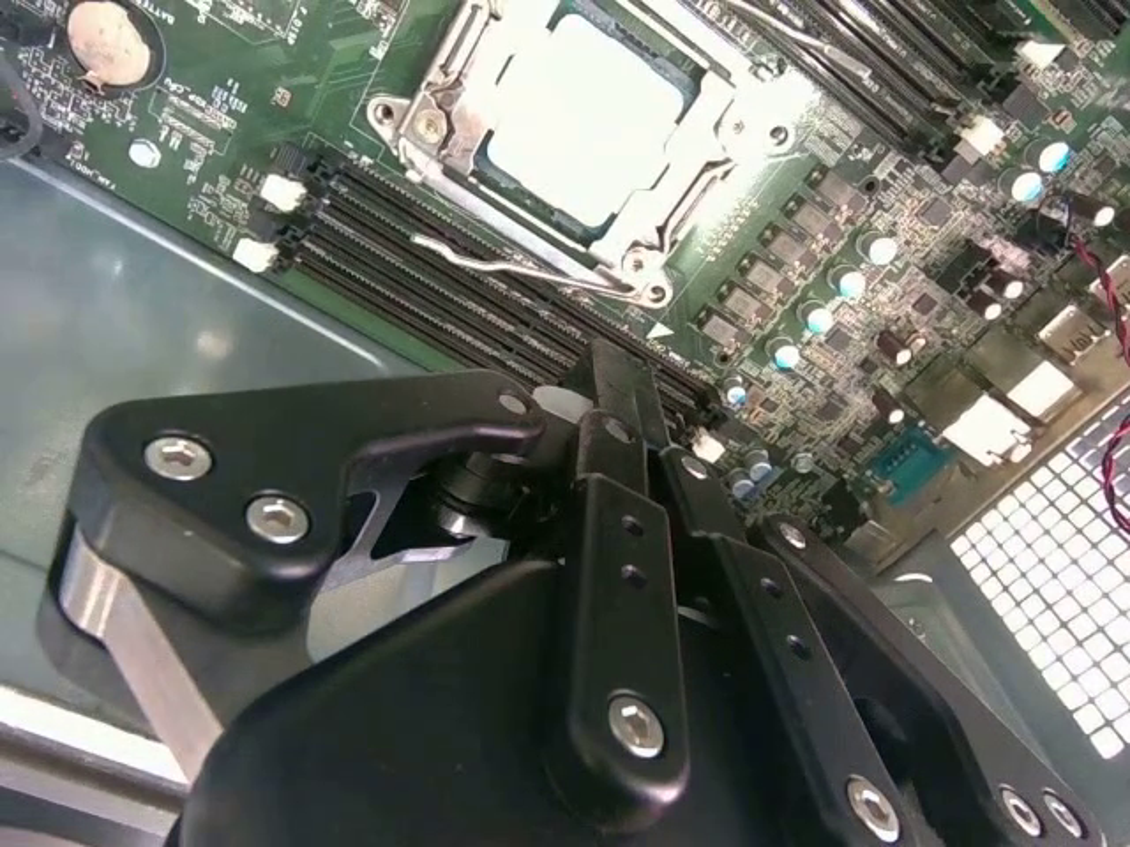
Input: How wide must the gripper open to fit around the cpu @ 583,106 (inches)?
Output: 1.9
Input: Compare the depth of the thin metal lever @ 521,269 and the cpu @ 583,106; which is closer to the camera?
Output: cpu
